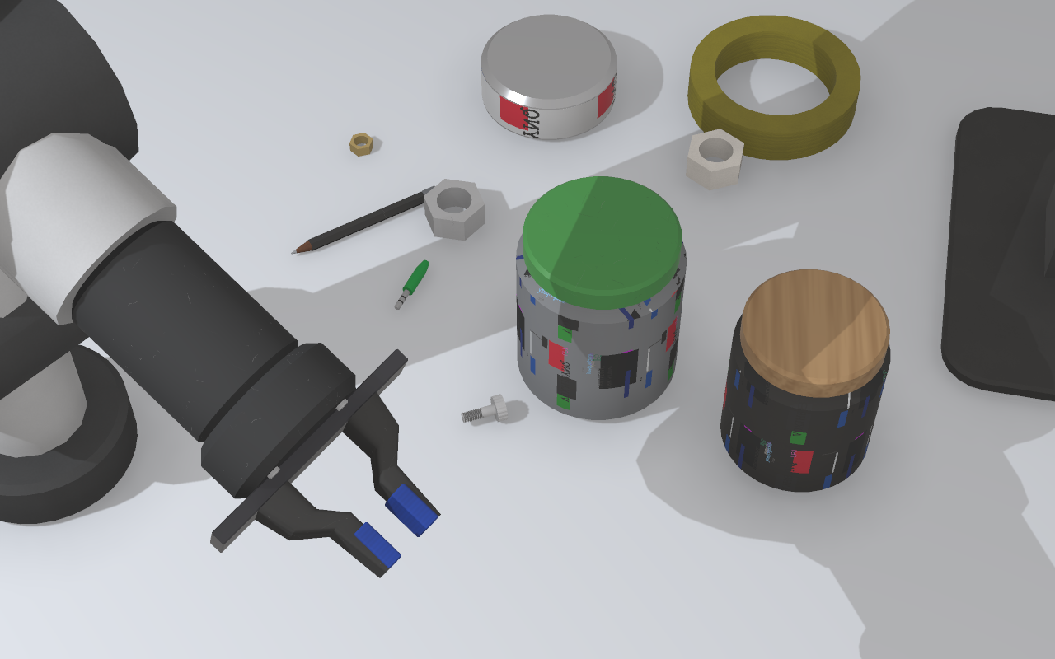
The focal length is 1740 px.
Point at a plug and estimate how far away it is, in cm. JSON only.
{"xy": [412, 282], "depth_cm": 100.4}
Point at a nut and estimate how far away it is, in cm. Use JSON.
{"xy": [715, 148], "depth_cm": 106.9}
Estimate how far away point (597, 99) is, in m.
1.067
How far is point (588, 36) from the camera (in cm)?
109.2
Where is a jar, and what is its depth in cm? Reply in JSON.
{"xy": [599, 297], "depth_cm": 86.8}
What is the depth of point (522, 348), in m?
0.939
